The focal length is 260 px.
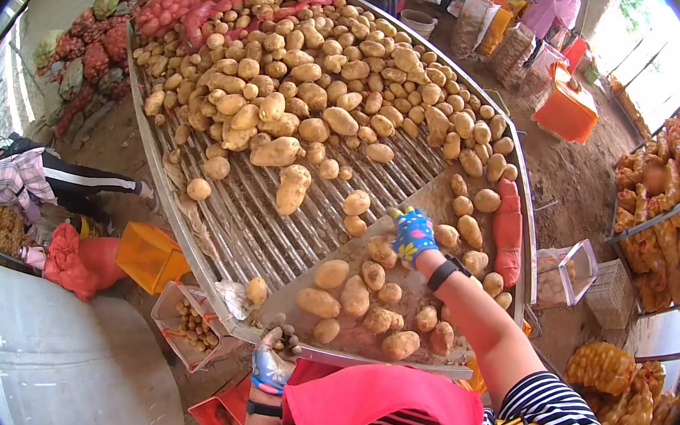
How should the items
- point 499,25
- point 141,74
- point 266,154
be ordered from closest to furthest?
point 266,154 < point 141,74 < point 499,25

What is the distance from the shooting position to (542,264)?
3.167 feet

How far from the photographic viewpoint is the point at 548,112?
1768 mm

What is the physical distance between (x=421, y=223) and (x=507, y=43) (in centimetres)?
243.9

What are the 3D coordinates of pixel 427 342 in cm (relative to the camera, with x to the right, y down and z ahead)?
(20.8, 30.7, 53.1)

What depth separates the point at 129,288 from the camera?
1.25 meters

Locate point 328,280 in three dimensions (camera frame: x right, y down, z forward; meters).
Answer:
(-0.024, 0.141, 0.520)

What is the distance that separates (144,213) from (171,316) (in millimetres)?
1053

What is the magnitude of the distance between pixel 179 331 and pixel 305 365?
0.56m

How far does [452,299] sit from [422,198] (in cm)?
30.7

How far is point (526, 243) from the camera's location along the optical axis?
1.921 ft

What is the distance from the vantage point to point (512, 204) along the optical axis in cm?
57.7

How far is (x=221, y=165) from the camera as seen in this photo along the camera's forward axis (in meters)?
0.59

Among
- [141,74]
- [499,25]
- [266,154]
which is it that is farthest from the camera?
[499,25]

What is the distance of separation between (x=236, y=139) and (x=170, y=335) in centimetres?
72.7

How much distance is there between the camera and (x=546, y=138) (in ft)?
6.35

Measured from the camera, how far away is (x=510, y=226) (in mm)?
574

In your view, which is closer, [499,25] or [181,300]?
[181,300]

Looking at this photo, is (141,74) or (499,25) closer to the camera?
(141,74)

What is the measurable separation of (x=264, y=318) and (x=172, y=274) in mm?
480

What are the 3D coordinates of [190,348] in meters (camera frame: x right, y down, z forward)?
(-0.579, 0.526, 0.773)

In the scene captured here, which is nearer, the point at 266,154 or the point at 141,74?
the point at 266,154

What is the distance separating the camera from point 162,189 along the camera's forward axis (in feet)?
1.82
